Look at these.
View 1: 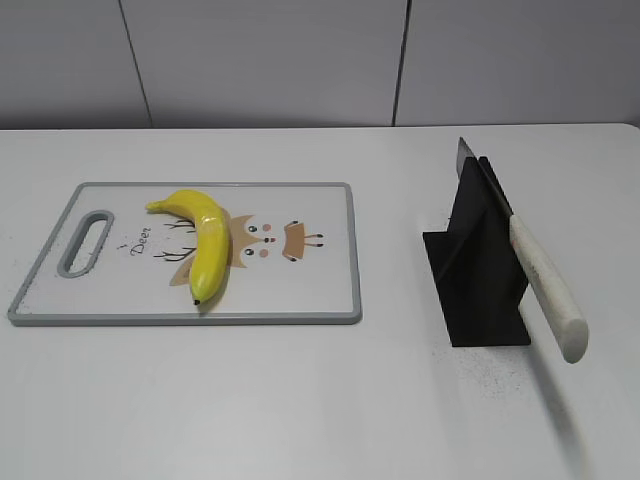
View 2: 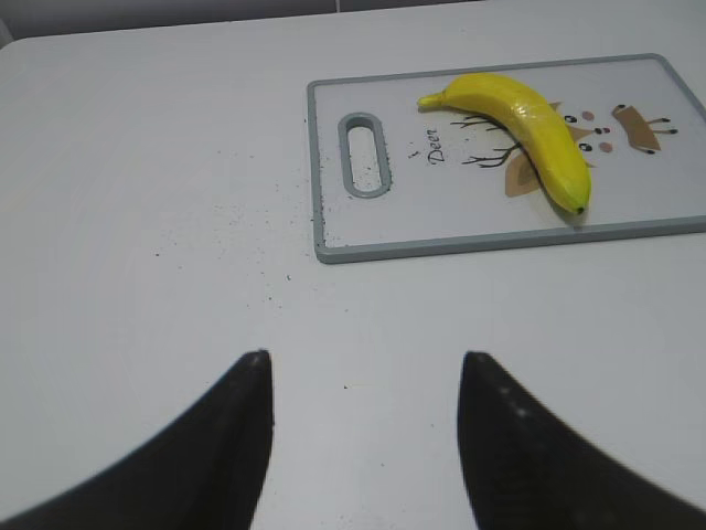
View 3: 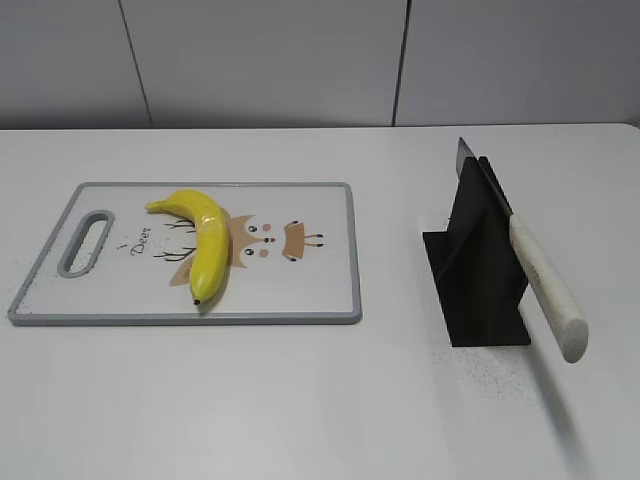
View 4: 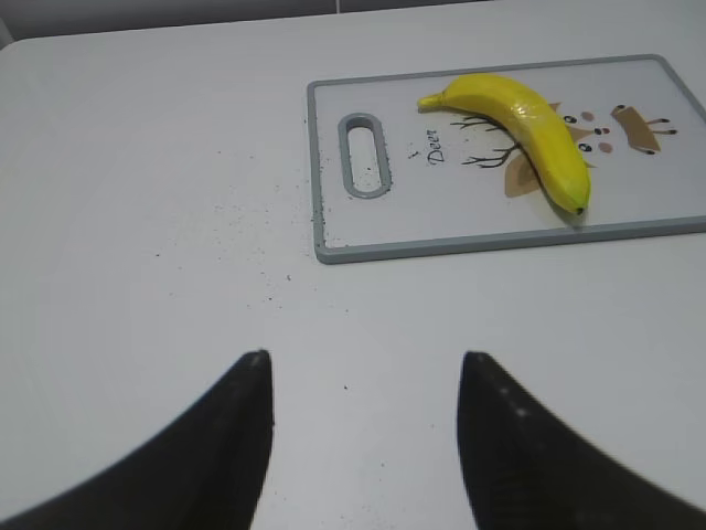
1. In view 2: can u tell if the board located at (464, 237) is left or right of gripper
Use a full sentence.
With the gripper as reference, the board located at (464, 237) sits to the right.
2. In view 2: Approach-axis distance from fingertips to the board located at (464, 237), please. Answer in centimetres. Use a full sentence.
The forward distance from the fingertips along the gripper's pointing direction to the board located at (464, 237) is 29.3 cm.
